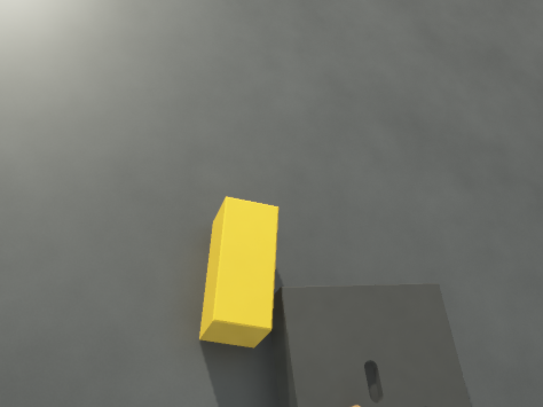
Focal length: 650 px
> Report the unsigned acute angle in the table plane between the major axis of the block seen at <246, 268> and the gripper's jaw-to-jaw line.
approx. 85°
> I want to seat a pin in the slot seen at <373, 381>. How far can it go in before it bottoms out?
approx. 0.5 cm
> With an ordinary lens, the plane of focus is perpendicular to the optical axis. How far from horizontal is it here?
approx. 32°
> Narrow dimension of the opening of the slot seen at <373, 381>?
approx. 0.7 cm
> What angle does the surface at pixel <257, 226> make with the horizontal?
approx. 0°
